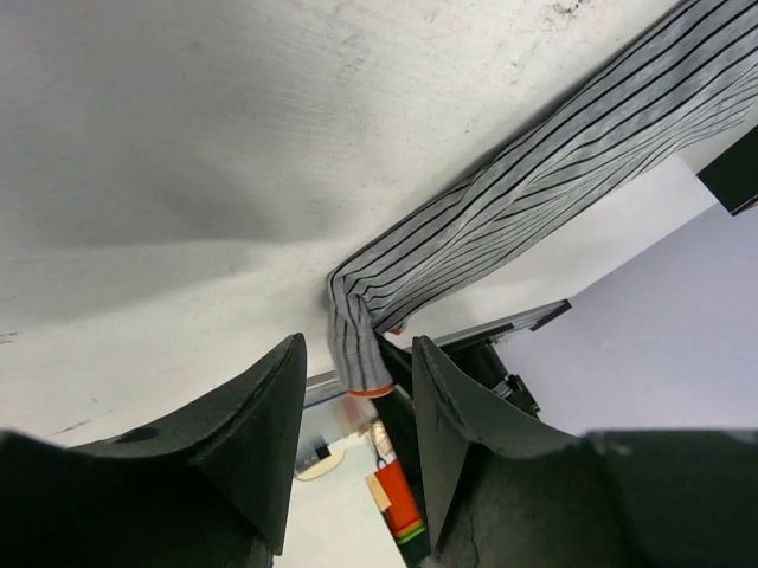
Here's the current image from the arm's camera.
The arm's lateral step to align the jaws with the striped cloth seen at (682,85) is 120 millimetres to the right.
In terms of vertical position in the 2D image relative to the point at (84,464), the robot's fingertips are further up.
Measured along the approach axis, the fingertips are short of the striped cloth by 91 millimetres.
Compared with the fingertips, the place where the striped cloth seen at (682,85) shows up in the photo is higher.
